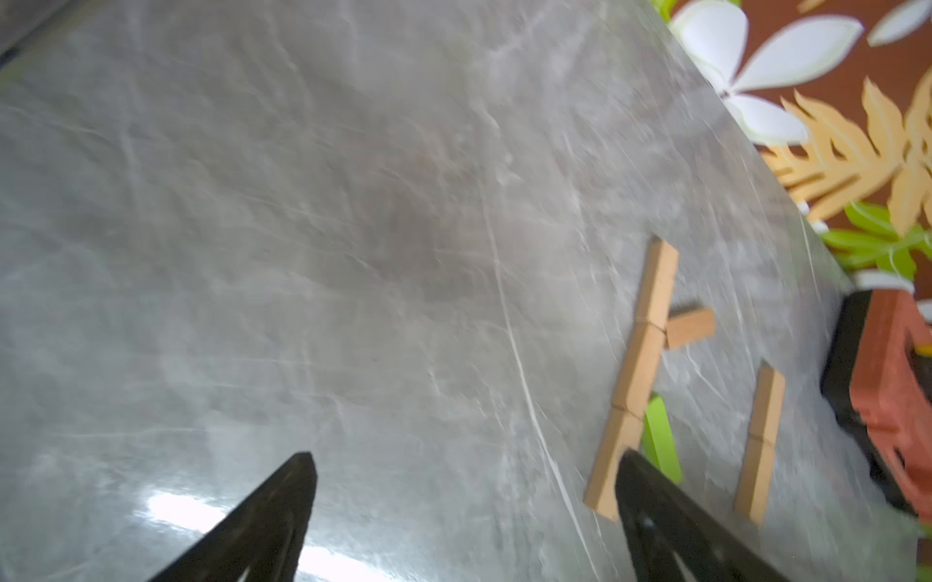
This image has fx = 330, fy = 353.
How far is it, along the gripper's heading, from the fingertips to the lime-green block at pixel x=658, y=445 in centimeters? Approx. 13.1 centimeters.
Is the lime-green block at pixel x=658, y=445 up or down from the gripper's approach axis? Down.
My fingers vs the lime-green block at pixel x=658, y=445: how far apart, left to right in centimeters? 16.8 centimeters to the right.
